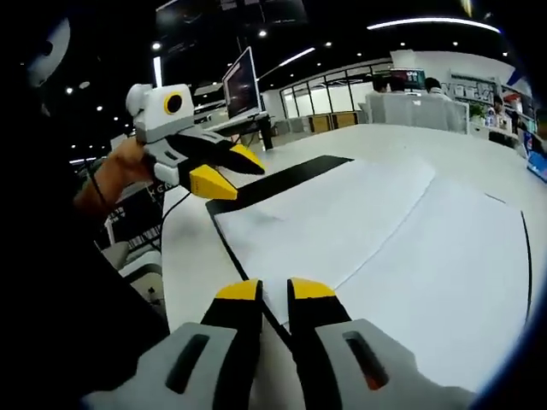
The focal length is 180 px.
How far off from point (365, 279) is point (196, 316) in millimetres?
136

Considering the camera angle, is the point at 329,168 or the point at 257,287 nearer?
the point at 257,287

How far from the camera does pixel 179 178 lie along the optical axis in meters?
0.162

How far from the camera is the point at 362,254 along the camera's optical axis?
13.5 centimetres

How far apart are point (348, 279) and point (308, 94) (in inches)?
251.84

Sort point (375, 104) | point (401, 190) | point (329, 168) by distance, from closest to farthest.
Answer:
point (401, 190), point (329, 168), point (375, 104)

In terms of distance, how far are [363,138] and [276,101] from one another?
19.555 ft

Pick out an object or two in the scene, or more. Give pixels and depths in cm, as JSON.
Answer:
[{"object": "monitor", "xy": [241, 81], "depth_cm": 53.6}, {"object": "black cover", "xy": [286, 173], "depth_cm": 38.3}]

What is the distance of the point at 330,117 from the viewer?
5.149m

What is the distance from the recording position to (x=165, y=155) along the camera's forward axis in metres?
0.163

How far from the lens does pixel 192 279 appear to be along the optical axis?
0.157m

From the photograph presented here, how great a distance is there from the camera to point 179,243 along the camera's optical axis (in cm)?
22.8

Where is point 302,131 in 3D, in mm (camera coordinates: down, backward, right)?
(-2413, -5767, 944)

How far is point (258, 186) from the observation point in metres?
0.352

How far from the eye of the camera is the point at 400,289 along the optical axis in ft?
0.302

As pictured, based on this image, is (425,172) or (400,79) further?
(400,79)

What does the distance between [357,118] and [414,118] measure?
14.992 feet

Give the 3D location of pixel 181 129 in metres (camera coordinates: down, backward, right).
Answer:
(-0.096, -0.199, -0.121)
